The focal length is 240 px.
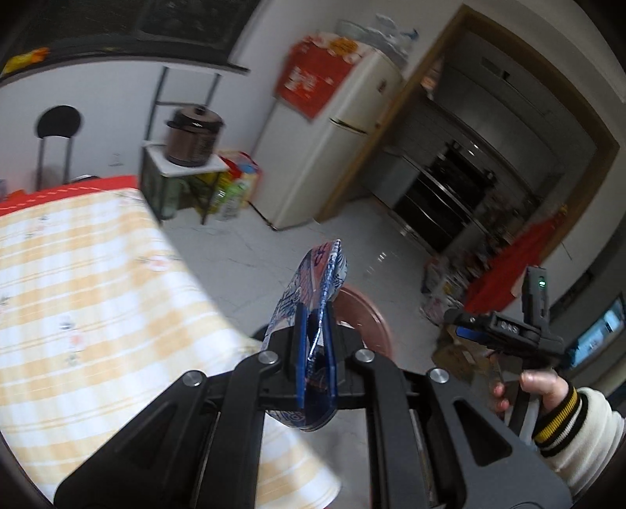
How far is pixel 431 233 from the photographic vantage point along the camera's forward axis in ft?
9.528

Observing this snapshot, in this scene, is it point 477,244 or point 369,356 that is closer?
point 369,356

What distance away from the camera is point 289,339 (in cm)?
9.1

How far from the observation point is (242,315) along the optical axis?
3.712 feet

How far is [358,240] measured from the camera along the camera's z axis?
221.5cm

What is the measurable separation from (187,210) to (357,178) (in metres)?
1.341

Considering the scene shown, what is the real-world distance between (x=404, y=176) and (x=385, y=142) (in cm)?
125.2

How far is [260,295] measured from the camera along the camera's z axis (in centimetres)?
127.7

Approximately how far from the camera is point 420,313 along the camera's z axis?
6.244 ft

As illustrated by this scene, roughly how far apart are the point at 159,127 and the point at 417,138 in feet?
10.526

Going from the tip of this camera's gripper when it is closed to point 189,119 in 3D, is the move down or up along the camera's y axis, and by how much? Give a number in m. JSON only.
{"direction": "up", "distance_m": 0.612}

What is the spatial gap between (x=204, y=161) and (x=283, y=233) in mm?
830

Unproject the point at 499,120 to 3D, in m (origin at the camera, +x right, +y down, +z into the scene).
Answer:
(2.413, -1.702, 2.062)

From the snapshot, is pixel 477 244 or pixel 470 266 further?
pixel 477 244

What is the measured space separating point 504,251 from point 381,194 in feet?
6.365

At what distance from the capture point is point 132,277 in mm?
259

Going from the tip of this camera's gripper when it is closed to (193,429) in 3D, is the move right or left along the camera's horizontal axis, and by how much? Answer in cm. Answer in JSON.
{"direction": "left", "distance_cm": 3.5}

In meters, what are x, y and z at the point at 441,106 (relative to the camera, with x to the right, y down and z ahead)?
(1.722, -1.947, 2.470)

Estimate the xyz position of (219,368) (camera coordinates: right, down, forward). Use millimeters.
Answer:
(-104, 130, 230)

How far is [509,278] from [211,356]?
1840 millimetres

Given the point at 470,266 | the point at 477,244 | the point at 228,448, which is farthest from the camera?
the point at 477,244

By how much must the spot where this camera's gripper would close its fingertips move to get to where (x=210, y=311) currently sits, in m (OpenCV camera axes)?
(-0.129, 0.041, 0.145)

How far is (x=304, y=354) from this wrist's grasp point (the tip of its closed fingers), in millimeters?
48

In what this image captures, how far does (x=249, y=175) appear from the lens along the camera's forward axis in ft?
4.888

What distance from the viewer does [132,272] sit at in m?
0.263

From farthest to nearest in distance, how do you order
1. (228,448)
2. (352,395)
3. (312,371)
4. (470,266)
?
(470,266) → (312,371) → (352,395) → (228,448)

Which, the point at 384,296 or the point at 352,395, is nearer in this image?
the point at 352,395
